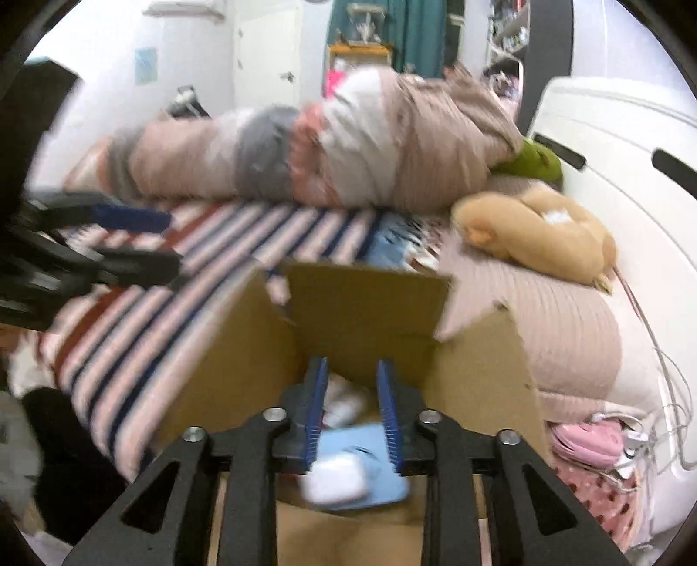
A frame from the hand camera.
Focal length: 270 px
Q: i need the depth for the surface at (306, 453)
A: 6.5 centimetres
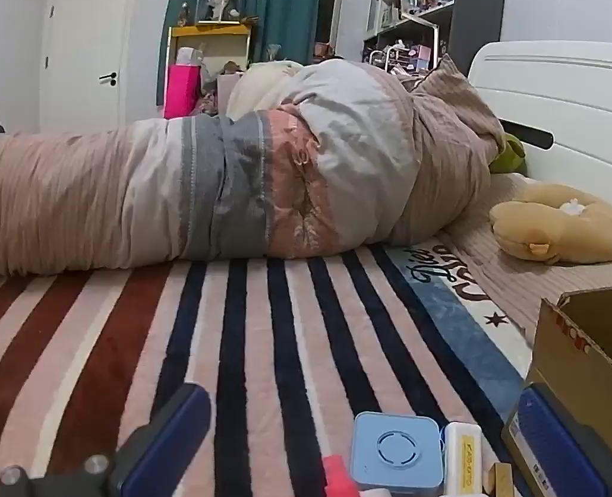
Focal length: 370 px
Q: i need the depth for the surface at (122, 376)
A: 36.7 centimetres
